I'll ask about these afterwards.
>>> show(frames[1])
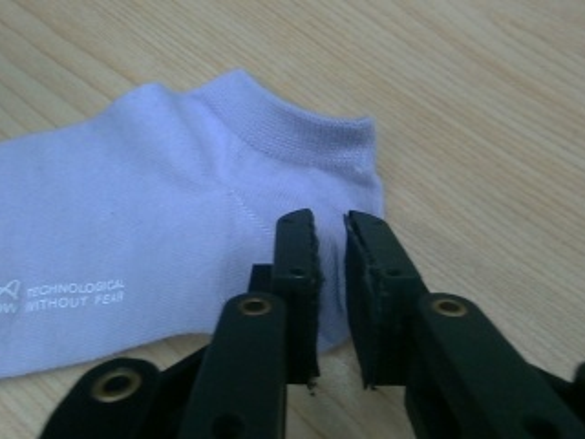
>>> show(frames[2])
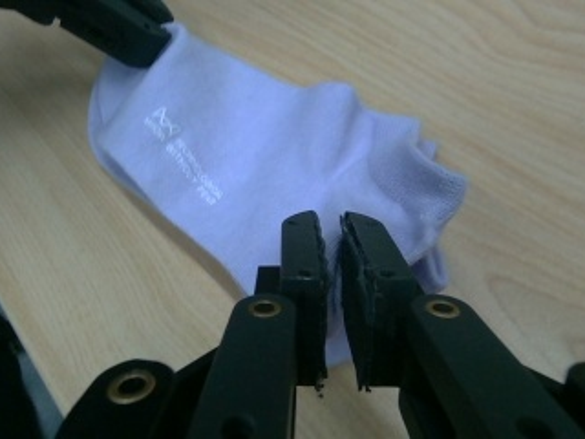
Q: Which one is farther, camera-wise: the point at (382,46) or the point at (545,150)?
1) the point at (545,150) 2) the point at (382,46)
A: 2)
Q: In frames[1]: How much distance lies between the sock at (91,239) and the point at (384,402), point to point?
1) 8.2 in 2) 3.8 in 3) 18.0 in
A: 2)
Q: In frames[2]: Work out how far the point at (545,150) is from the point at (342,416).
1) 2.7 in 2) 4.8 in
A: 2)
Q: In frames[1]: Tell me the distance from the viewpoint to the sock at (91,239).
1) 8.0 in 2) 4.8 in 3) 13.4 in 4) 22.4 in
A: 2)
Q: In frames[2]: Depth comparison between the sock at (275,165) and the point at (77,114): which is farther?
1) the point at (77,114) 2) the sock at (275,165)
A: 1)
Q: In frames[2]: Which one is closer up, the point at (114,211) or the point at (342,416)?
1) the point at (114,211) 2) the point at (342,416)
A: 2)
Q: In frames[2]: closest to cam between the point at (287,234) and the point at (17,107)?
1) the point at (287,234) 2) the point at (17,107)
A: 1)
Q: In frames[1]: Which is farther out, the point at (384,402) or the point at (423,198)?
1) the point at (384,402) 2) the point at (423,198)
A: 2)
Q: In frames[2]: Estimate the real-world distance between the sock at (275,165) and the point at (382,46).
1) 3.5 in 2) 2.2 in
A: 1)
